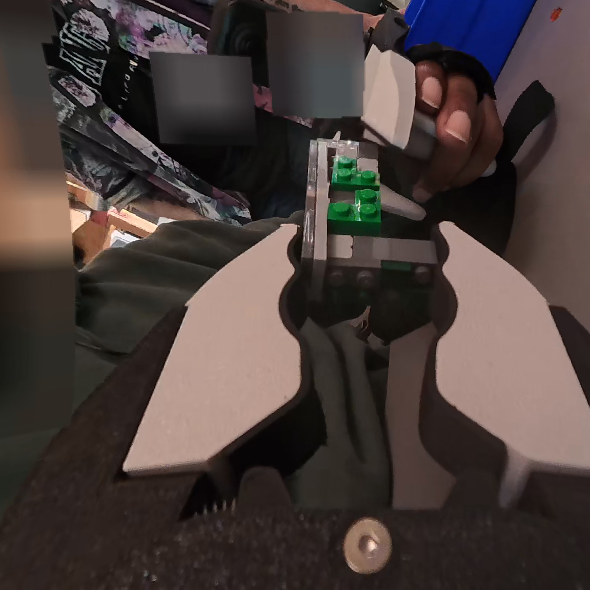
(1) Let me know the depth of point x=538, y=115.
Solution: 9.7 in
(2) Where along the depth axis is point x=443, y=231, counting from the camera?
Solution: 4.4 in
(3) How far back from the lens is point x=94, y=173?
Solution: 41.6 in
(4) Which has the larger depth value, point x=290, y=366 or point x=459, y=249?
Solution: Point x=459, y=249
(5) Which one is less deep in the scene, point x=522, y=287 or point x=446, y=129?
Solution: Point x=522, y=287
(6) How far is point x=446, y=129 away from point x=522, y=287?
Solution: 3.8 in
